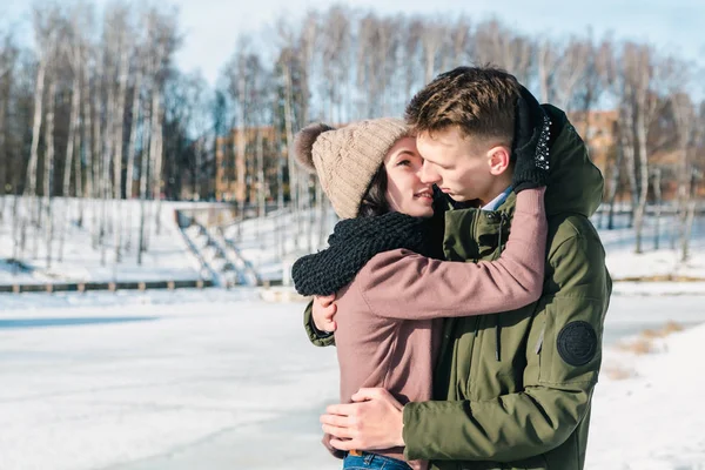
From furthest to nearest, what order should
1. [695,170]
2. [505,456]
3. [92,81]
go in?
[695,170] → [92,81] → [505,456]

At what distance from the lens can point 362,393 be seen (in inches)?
70.4

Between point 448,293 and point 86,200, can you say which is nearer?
point 448,293

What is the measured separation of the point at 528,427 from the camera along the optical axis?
1.56 metres

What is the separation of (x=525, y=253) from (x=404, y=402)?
457 mm

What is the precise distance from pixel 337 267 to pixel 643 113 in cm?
3522

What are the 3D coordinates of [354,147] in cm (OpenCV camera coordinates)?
(0, -23, 212)

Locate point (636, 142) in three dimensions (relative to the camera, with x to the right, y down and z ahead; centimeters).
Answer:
(1444, -469, 4075)

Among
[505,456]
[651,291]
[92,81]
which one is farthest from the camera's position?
[92,81]

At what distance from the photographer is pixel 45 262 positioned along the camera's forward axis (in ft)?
91.2

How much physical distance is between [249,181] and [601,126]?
71.0 ft

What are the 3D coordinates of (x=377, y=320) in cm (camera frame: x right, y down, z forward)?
(6, 19, 183)

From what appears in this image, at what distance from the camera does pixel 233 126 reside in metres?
44.4

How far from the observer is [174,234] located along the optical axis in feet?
113

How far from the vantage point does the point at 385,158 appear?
6.84 ft

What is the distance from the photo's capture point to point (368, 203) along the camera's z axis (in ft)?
6.91

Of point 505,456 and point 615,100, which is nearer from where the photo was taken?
point 505,456

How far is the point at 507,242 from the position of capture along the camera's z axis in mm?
1697

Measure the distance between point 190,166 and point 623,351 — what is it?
45417mm

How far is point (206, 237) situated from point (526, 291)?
31602 millimetres

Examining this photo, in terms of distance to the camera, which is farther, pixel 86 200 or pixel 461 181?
pixel 86 200

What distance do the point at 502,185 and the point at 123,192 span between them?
5233 cm

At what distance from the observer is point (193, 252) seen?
30109mm
